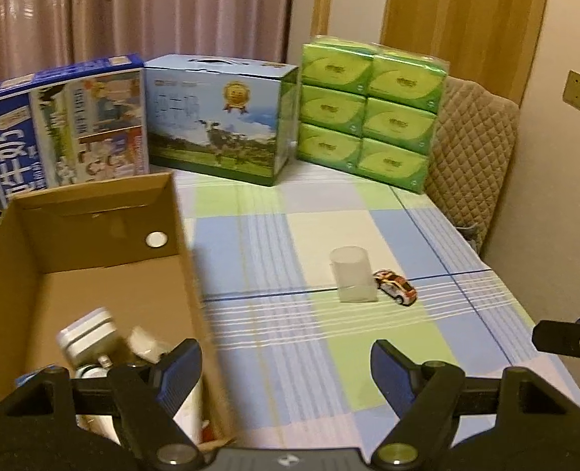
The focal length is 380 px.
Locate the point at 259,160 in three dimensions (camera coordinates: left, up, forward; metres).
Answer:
(0.053, 0.132, 0.650)

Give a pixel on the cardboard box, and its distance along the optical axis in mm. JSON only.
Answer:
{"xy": [19, 258], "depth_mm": 370}

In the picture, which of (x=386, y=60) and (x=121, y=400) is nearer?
(x=121, y=400)

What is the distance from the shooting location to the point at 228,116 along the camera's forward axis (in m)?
0.61

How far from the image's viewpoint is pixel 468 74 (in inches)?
32.69

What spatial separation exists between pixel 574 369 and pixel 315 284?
850 mm

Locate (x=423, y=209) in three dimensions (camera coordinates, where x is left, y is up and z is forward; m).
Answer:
(-0.246, 0.049, 0.668)

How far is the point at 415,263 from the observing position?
54.2 centimetres

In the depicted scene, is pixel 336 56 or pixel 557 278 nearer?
pixel 336 56

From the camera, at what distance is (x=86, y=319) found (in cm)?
32.1

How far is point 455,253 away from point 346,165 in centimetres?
28.1

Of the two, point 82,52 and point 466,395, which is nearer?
point 466,395

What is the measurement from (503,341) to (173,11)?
150.6cm

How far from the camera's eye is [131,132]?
0.57 m

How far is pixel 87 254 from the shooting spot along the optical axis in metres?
0.45

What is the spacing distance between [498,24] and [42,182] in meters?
1.08

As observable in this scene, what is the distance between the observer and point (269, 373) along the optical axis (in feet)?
1.22

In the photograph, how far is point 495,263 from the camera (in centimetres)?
110.2
